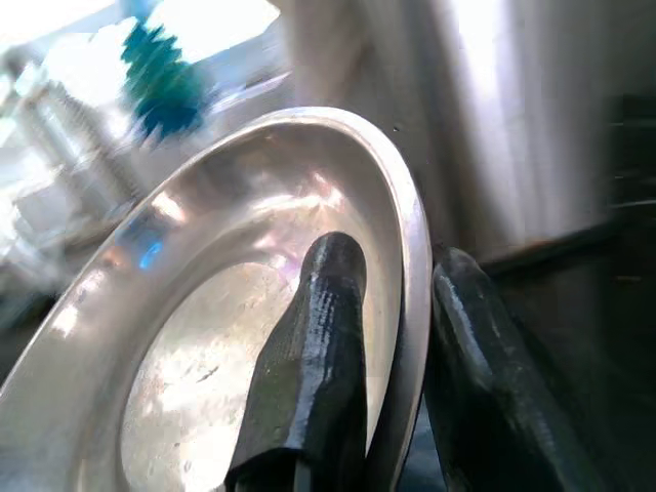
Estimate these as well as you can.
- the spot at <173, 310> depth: 194mm
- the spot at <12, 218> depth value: 440mm
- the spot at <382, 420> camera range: 65mm
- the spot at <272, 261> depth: 171mm
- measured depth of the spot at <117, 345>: 191mm
